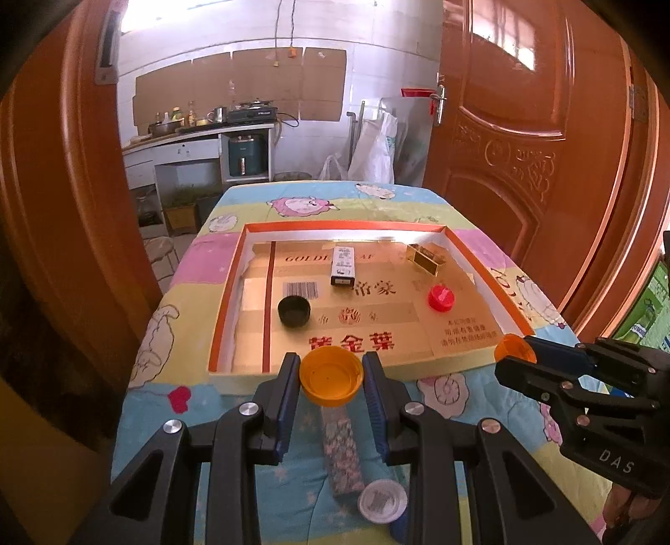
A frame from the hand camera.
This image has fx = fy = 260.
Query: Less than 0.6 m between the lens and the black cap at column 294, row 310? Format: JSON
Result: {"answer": true}
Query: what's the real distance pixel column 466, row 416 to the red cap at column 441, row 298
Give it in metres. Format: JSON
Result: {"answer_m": 0.125}
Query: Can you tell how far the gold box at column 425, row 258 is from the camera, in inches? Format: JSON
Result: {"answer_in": 11.9}
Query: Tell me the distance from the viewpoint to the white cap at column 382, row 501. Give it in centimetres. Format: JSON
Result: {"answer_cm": 11.8}
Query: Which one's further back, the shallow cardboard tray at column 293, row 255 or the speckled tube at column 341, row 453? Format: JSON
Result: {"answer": "shallow cardboard tray"}
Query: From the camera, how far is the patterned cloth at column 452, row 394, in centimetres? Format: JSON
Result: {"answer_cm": 18.6}
